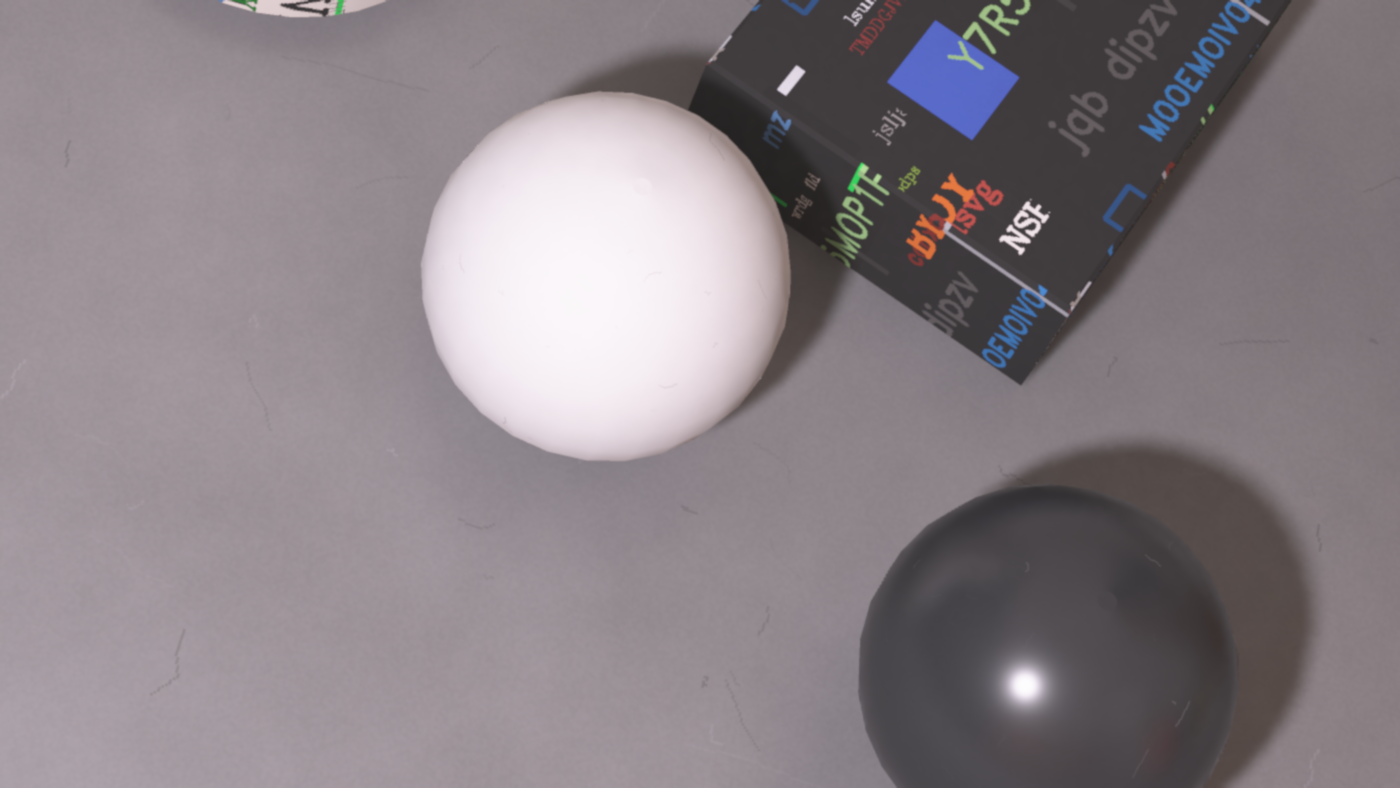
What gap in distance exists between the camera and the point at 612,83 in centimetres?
56.4

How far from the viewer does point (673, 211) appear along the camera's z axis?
0.490 m

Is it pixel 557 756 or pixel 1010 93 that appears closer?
pixel 557 756

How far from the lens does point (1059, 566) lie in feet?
1.569

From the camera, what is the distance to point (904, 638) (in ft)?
1.590

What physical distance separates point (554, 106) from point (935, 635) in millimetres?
99

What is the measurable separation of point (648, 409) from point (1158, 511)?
0.101 m

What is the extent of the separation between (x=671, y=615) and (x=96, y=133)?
0.121 meters

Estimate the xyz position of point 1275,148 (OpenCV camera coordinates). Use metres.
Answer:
(0.101, -0.043, 0.587)

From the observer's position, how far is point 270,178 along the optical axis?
54.2cm

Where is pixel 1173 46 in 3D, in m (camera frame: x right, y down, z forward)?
(0.079, -0.058, 0.558)

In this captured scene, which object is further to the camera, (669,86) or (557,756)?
(669,86)

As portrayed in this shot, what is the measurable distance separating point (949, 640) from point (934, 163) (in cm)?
9.3

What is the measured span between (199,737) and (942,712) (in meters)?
0.111

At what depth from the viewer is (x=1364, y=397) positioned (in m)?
0.568

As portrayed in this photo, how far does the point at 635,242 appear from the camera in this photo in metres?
0.487

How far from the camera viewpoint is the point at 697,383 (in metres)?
0.497

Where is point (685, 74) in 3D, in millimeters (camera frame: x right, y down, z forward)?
(-2, -54, 568)

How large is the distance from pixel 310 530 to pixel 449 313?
44 millimetres

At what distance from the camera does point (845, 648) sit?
1.730ft
